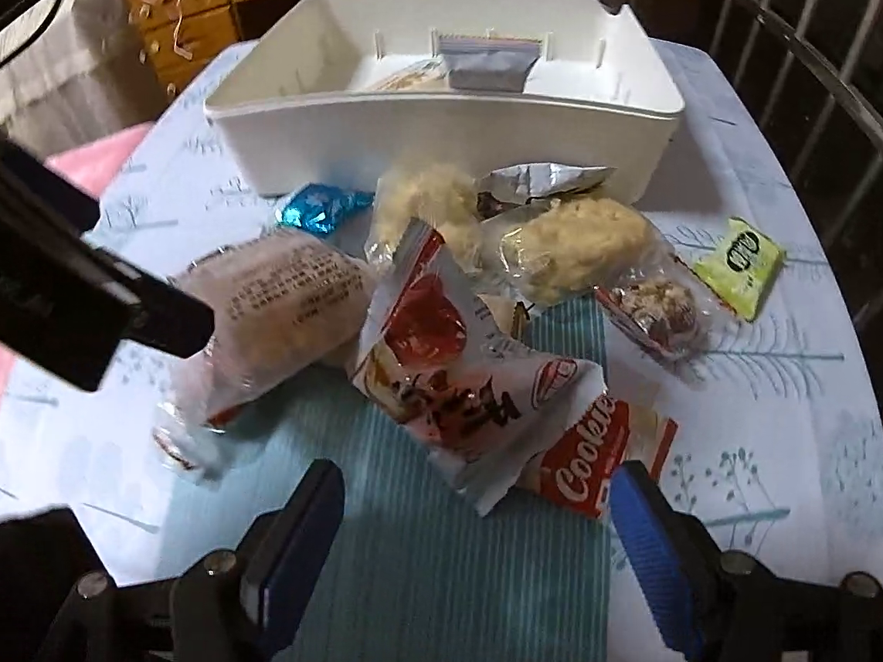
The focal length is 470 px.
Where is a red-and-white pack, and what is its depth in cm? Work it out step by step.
Location: (485, 402)
Edges: (372, 299), (548, 447)
Apparent size = √((548 - 372)² + (447 - 299)²) = 230 px
Physical size ≈ 9.0 cm
Distance = focal length × physical size / apparent size = 470 × 9.0 / 230 = 18.4 cm
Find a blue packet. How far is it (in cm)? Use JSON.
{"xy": [314, 209], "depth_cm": 26.8}
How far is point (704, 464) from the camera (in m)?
0.23
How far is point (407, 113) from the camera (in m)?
0.26
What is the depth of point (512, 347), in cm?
17.9
